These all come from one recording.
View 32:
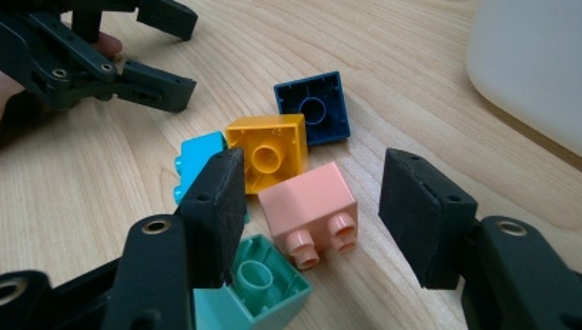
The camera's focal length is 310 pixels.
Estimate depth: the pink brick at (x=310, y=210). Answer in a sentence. Relative to the camera, the pink brick at (x=310, y=210) sits at a depth of 10.8 centimeters.
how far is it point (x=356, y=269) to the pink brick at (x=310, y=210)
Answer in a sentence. The actual distance between point (x=356, y=269) and the pink brick at (x=310, y=210) is close to 3.6 centimeters.
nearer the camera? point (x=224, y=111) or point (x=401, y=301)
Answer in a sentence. Between point (x=224, y=111) and point (x=401, y=301), the one more in the foreground is point (x=401, y=301).
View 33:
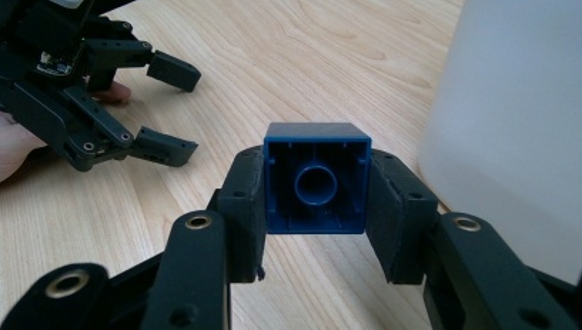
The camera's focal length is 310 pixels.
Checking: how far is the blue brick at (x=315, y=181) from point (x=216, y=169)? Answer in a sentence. The Euclidean distance from the blue brick at (x=315, y=181) to point (x=216, y=169) measures 13.1 centimeters.
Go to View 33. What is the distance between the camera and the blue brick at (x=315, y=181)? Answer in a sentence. The blue brick at (x=315, y=181) lies at roughly 11.0 centimeters from the camera.
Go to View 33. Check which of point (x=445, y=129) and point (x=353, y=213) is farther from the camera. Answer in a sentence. Comparing point (x=353, y=213) and point (x=445, y=129), the more distant object is point (x=445, y=129).
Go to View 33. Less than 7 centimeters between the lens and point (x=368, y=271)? No.
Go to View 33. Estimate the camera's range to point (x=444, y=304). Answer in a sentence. The depth at point (x=444, y=304) is 6.9 centimeters.
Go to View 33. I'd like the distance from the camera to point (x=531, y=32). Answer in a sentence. Point (x=531, y=32) appears at a camera distance of 9.1 centimeters.
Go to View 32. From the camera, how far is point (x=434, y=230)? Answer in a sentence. Point (x=434, y=230) lies at roughly 7.4 centimeters from the camera.
